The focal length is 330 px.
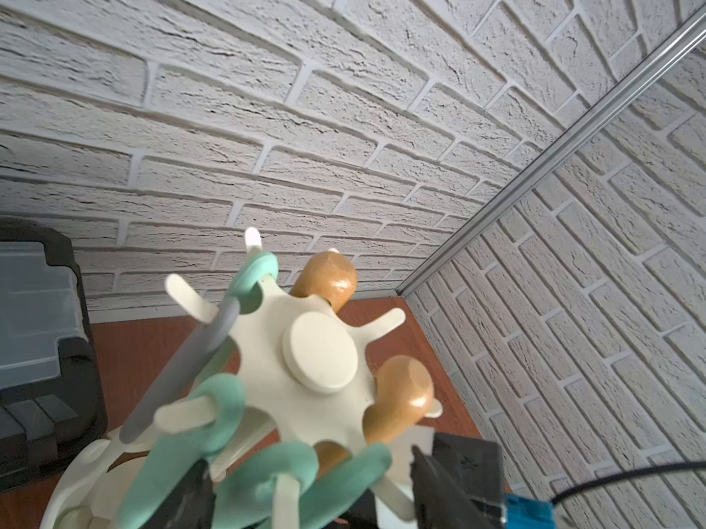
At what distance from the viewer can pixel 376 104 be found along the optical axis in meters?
0.419

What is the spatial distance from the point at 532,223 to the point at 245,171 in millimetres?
613

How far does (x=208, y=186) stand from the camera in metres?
0.389

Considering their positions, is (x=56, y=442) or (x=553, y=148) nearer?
(x=56, y=442)

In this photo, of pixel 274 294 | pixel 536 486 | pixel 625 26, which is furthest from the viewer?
pixel 536 486

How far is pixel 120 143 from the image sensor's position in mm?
303

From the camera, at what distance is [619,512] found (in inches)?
25.45

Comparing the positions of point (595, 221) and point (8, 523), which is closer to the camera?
point (8, 523)

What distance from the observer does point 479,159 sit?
627mm

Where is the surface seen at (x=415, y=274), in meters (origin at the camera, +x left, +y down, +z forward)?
(-0.161, 0.029, 0.914)

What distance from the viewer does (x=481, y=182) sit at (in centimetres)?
69.5

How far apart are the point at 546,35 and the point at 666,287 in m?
0.437

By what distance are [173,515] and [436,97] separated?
1.613 ft

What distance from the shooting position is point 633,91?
62.7 cm

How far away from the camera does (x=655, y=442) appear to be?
0.616m

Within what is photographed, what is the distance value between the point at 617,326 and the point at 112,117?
0.816m

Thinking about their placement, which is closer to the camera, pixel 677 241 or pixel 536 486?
pixel 677 241

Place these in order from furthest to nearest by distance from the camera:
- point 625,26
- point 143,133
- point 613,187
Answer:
1. point 613,187
2. point 625,26
3. point 143,133

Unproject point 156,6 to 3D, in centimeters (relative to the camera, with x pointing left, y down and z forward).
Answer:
(15.1, -18.4, 24.5)

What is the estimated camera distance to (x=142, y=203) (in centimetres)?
36.2

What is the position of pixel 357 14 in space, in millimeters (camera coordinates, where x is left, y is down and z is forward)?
(-1, -220, 324)

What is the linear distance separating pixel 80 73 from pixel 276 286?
0.269 m

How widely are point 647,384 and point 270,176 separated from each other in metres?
0.709
